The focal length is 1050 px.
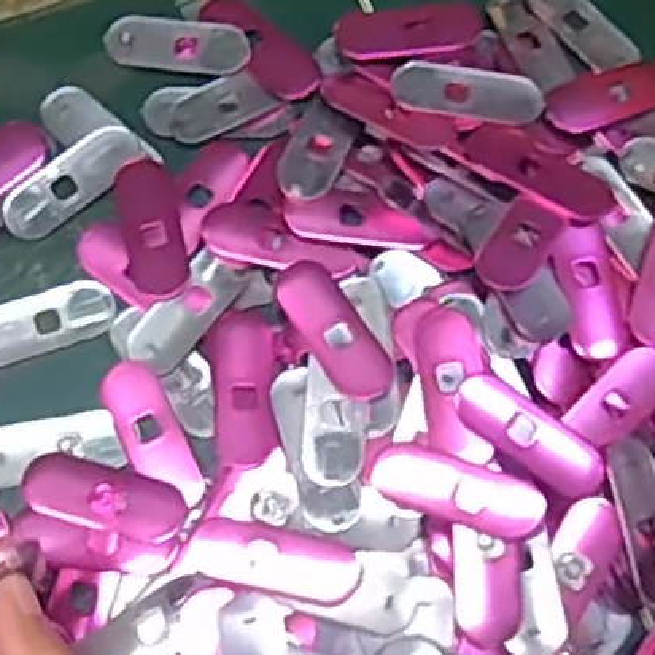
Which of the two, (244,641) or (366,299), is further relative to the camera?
(366,299)

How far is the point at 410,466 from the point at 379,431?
15 mm

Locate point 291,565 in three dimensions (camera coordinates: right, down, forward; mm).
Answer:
(-10, 69, 307)

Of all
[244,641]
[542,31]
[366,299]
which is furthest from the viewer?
[542,31]

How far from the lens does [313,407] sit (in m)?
0.319

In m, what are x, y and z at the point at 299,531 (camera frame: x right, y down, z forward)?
(-0.008, 0.060, 0.309)

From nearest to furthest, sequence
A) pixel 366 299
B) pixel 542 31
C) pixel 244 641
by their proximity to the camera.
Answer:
pixel 244 641, pixel 366 299, pixel 542 31

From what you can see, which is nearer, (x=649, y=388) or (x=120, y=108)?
(x=649, y=388)

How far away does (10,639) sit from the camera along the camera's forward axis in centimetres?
24.7

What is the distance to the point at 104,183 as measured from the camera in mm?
350

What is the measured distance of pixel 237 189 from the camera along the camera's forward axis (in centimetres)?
34.1

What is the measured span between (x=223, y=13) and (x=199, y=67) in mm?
24

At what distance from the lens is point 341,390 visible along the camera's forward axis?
0.320 meters

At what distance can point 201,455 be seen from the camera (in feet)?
1.065

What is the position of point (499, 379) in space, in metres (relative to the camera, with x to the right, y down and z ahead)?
(0.052, 0.015, 0.316)

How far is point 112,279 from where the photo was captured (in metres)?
0.339

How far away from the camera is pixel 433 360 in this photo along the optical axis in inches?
12.55

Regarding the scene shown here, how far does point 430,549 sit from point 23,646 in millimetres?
119

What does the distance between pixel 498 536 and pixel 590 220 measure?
0.106m

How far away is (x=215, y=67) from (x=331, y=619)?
7.29 inches

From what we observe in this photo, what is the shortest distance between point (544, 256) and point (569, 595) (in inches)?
4.03

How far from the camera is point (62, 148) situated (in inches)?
13.86

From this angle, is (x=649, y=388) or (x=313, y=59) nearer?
(x=649, y=388)
